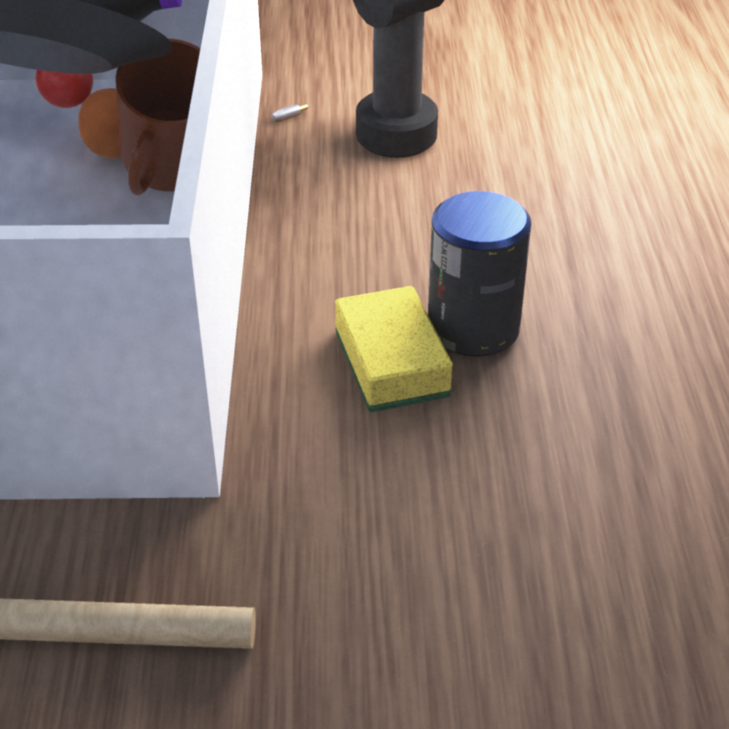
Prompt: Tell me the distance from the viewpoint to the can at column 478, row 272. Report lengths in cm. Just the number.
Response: 91

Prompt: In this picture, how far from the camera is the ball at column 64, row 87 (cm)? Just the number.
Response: 113

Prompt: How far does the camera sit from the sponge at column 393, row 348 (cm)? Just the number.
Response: 92

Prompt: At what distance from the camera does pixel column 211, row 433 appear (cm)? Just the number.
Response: 82

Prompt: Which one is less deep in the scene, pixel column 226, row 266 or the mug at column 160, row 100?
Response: pixel column 226, row 266

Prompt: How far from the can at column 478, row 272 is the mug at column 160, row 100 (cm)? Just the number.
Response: 39

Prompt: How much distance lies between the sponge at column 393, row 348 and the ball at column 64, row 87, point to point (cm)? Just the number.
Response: 44

